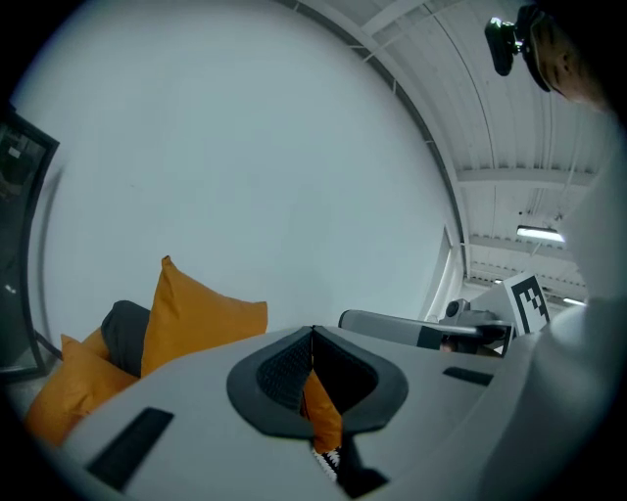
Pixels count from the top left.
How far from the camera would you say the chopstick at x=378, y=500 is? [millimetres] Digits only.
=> not found
